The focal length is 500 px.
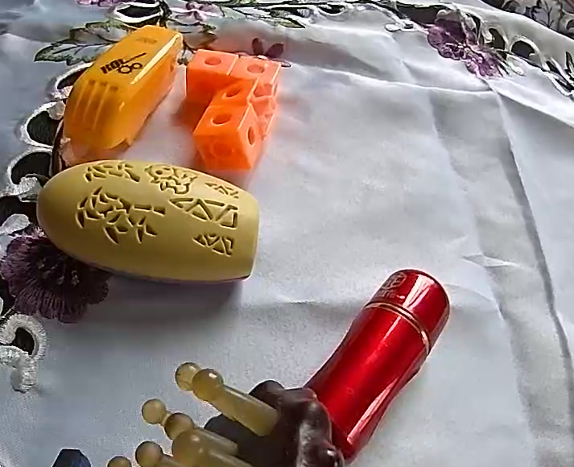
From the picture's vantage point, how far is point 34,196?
0.17 metres

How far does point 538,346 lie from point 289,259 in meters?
0.11

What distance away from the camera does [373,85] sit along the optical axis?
0.855 ft

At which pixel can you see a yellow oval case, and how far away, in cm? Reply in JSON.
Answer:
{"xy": [154, 221], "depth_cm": 14.9}

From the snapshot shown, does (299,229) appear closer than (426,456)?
No

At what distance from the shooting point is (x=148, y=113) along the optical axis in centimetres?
20.4

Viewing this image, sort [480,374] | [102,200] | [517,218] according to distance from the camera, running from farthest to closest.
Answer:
[517,218] > [480,374] > [102,200]

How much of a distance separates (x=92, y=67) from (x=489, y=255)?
0.610ft

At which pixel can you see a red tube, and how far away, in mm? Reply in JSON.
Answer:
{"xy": [379, 357], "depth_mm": 142}

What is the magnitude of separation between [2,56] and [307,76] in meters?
0.16

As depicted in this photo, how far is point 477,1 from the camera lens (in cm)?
37.6

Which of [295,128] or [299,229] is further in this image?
[295,128]

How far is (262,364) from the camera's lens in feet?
0.51

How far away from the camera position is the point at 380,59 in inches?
10.93

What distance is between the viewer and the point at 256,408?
0.327 feet

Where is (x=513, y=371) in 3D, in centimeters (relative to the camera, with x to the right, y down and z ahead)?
(9.1, 4.9, 17.6)

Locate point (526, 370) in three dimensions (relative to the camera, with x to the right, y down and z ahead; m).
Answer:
(0.098, 0.049, 0.178)

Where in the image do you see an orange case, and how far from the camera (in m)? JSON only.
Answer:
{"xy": [125, 88], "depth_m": 0.181}

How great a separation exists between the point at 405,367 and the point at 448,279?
62 millimetres

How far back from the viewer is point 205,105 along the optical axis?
21.9cm
